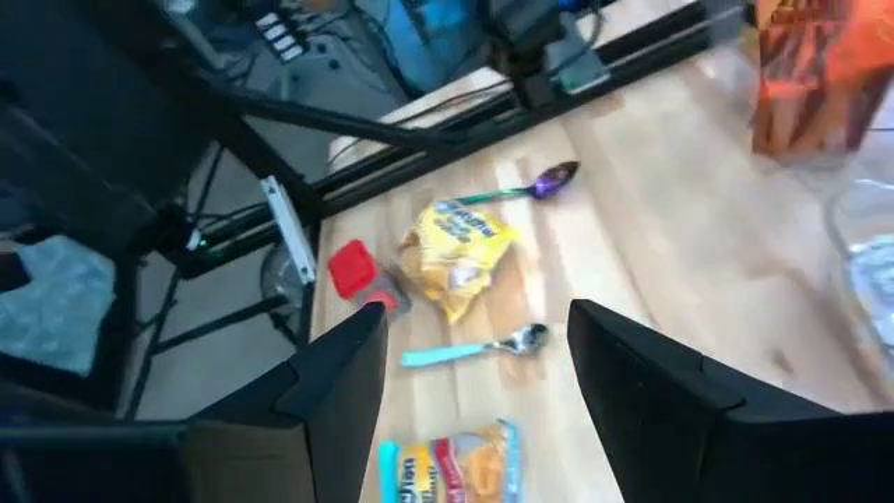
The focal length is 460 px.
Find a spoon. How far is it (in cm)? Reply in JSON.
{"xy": [525, 341], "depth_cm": 41.6}
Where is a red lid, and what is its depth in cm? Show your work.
Pixel: (352, 264)
Endpoints: (334, 281), (369, 255)
Size in the image = √((369 - 334)² + (281 - 255)²) = 44 px
Real size ≈ 4.5 cm
Depth = focal length · real size / size in the image = 460 · 4.5 / 44 = 47.0 cm
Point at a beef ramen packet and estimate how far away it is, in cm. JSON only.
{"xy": [461, 468], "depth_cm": 35.0}
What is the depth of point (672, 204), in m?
0.440
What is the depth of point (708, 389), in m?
0.066
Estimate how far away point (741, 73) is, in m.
0.446
